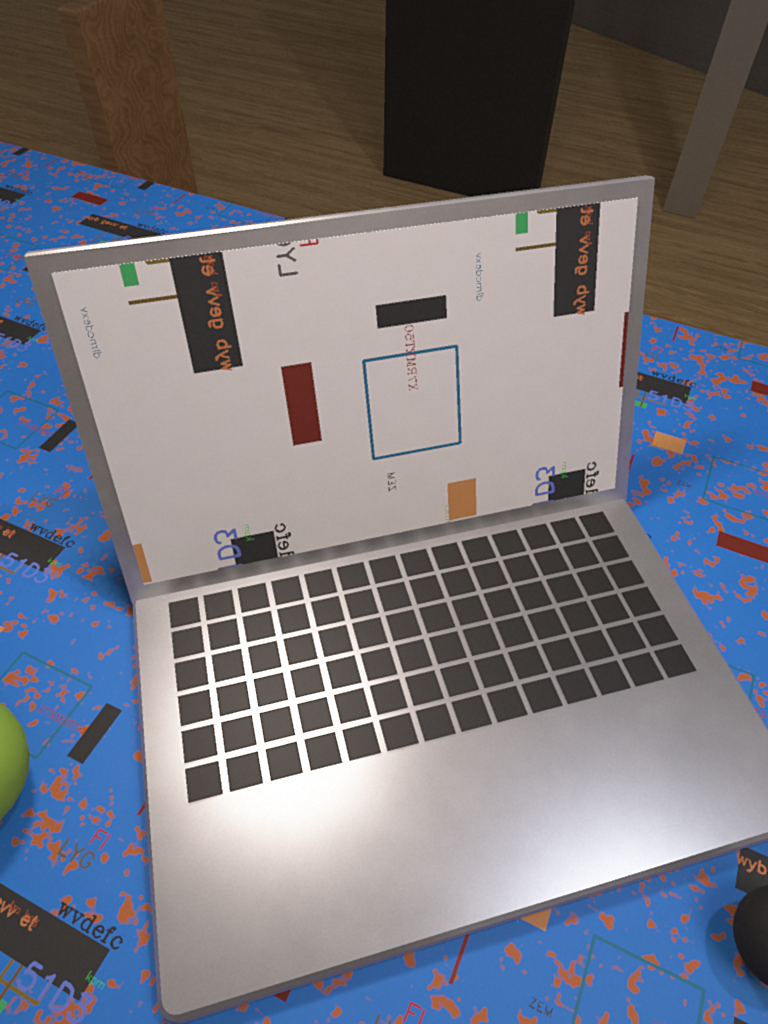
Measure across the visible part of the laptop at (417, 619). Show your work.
Actual span ≈ 32.3 cm
Edge pixels: (345, 213), (474, 931)
Apparent span = sqrt((474 - 345)^2 + (931 - 213)^2) = 729 px
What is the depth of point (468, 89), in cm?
181.1
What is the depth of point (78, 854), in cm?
33.3
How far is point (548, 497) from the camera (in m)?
0.442
